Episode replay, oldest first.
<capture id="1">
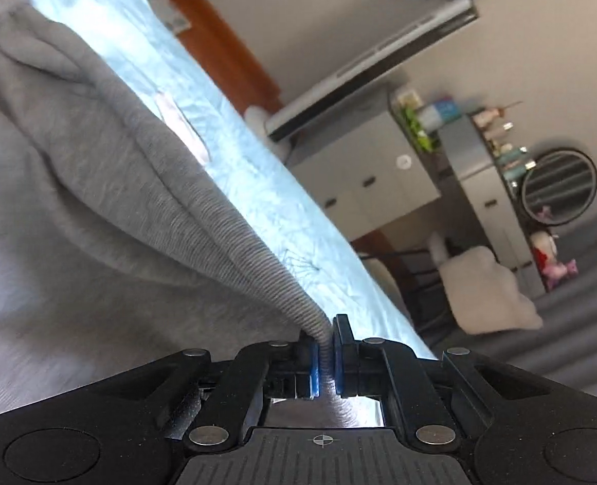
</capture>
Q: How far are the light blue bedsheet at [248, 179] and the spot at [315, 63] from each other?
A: 1.4m
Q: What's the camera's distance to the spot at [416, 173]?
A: 1.4m
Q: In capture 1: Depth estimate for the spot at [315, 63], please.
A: 1.6m
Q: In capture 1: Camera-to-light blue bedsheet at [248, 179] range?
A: 0.4m
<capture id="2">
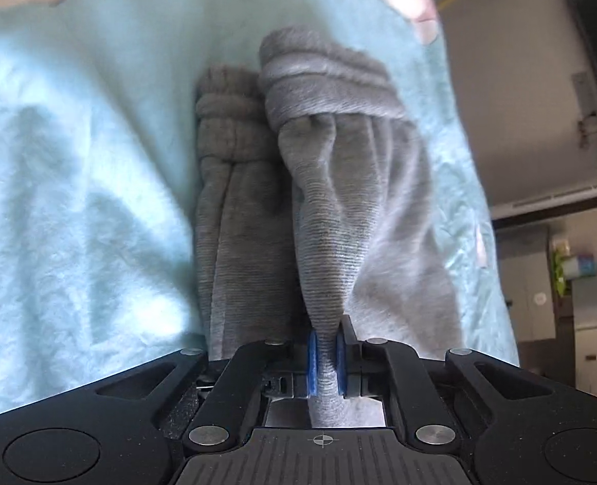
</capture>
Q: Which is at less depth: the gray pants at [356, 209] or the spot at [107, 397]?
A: the spot at [107, 397]
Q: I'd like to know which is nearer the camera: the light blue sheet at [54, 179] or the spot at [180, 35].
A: the light blue sheet at [54, 179]
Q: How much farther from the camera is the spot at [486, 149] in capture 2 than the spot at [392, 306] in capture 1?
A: 1.2m
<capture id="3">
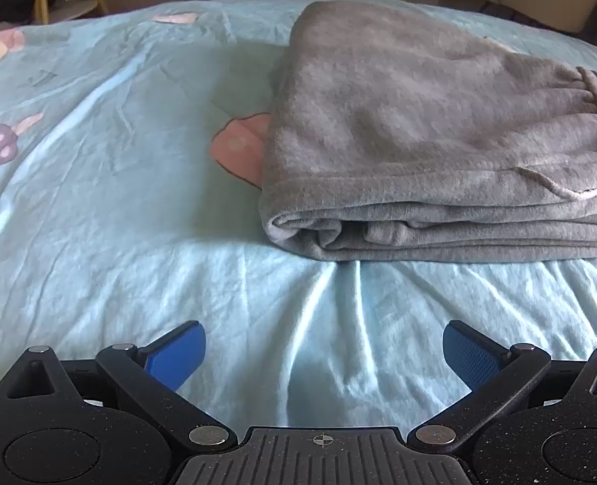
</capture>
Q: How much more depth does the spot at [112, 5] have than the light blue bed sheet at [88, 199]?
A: 1.3m
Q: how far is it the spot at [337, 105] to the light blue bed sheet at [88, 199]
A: 0.2m
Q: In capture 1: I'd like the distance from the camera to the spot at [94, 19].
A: 0.3m
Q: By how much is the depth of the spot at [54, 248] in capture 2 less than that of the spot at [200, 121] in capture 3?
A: 0.2m
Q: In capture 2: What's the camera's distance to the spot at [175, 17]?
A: 0.2m
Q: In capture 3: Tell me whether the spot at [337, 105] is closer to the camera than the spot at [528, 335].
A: no
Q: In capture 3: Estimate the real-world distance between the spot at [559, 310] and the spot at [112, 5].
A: 2.2m
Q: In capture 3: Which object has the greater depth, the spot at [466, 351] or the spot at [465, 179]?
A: the spot at [465, 179]
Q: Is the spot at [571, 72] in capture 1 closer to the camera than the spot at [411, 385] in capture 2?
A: no
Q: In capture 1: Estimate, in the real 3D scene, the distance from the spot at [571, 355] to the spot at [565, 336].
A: 0.1m
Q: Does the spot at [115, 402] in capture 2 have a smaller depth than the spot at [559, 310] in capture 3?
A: yes
